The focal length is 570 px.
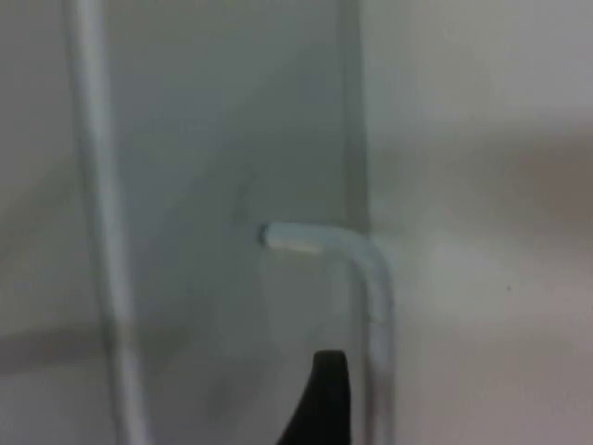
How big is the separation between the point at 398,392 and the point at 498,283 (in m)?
0.05

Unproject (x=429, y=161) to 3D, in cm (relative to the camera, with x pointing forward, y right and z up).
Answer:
(16.6, 3.8, 2.1)

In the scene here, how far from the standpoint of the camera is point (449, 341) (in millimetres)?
175

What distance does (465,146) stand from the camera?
0.522 feet

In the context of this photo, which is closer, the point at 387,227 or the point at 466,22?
the point at 466,22

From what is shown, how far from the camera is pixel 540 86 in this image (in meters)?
0.14

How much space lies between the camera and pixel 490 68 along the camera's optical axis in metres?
0.15

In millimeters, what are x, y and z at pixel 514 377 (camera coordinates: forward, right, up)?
(165, 62, -42)

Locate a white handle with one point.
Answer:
(373, 267)

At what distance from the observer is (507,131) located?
15.2 cm

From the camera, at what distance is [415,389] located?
0.19 m

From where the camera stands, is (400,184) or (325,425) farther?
(400,184)

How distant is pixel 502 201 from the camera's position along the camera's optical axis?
0.513 feet

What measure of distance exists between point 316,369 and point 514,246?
0.218 ft

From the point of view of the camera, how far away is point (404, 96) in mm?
167

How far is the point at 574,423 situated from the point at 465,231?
0.197ft

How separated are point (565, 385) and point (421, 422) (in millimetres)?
49
